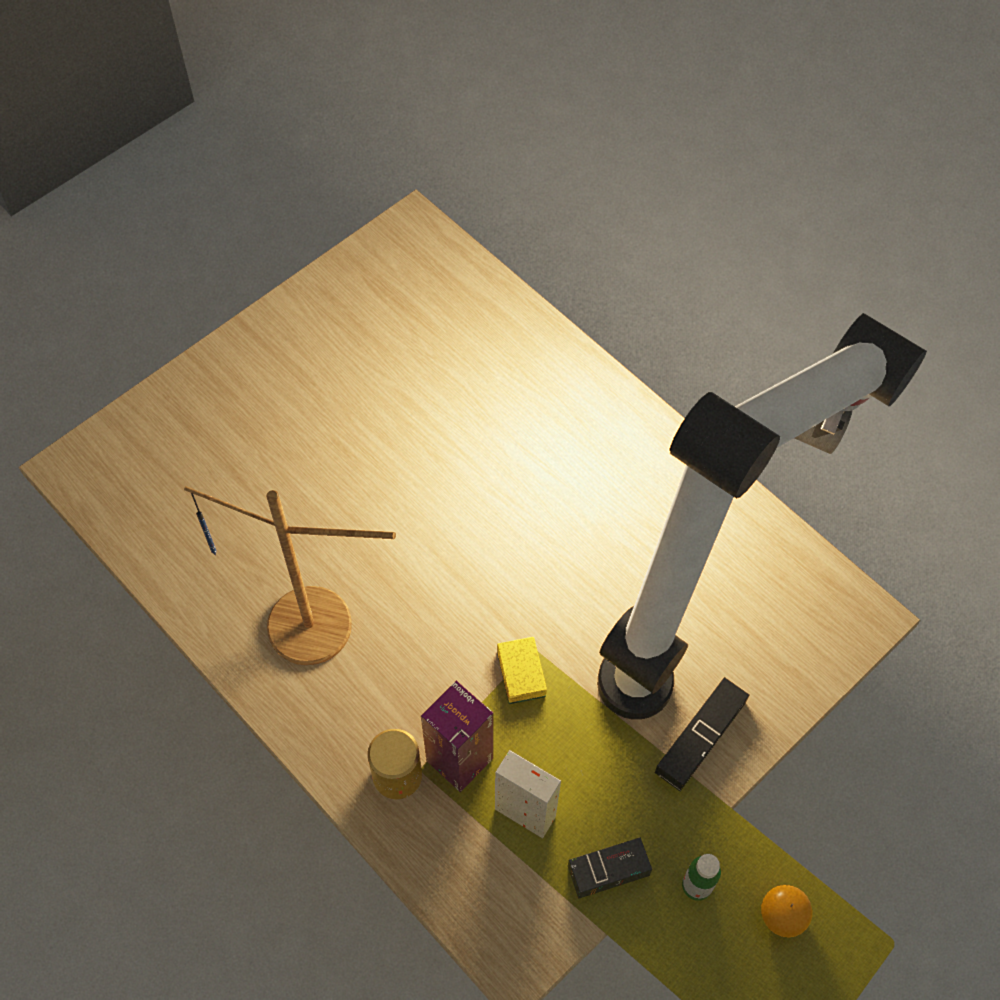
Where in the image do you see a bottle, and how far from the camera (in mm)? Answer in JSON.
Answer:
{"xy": [701, 877], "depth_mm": 1904}

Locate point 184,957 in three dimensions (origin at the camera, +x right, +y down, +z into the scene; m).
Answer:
(-0.581, 0.842, 2.553)

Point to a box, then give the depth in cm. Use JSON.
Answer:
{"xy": [609, 867], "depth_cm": 197.0}

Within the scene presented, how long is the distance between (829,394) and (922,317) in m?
1.667

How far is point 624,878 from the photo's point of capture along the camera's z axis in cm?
196.3

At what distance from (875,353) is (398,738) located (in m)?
0.848

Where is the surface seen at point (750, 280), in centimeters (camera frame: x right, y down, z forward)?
(59.7, -52.3, 330.4)

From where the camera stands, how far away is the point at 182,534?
2.263 meters

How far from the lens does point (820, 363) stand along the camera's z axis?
176.5cm

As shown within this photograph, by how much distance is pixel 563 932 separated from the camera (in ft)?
6.448

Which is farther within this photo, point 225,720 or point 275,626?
point 225,720

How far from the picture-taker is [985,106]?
140.80 inches

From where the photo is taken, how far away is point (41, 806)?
268.5cm

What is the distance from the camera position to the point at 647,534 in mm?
2269

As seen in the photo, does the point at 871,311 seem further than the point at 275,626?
Yes

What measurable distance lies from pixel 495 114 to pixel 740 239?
71.8cm

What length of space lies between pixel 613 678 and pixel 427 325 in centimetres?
74.5

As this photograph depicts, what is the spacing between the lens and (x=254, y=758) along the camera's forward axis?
8.970 feet

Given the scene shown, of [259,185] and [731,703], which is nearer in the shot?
[731,703]
